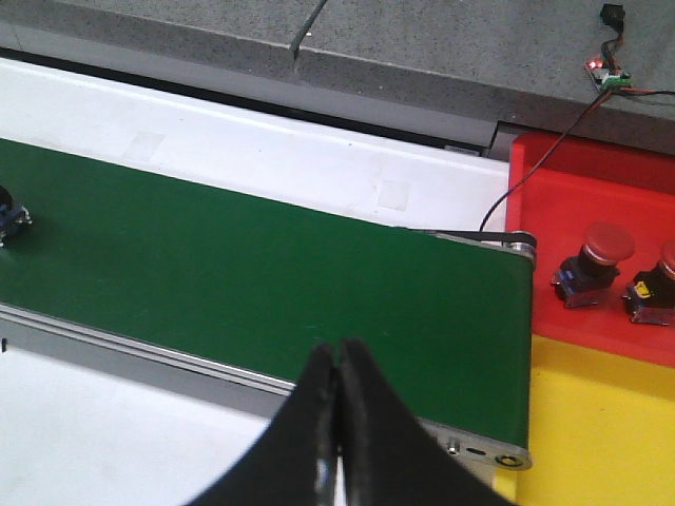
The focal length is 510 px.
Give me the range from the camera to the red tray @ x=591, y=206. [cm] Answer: Approximately 52.8 centimeters
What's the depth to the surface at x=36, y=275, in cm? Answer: Approximately 37.8 centimeters
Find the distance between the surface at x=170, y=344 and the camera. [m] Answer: Approximately 0.348 meters
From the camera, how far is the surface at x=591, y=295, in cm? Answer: Approximately 44.0 centimeters
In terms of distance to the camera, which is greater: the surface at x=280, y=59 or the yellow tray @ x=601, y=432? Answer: The surface at x=280, y=59
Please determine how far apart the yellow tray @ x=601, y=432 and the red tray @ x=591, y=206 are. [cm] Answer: Approximately 23.7 centimeters
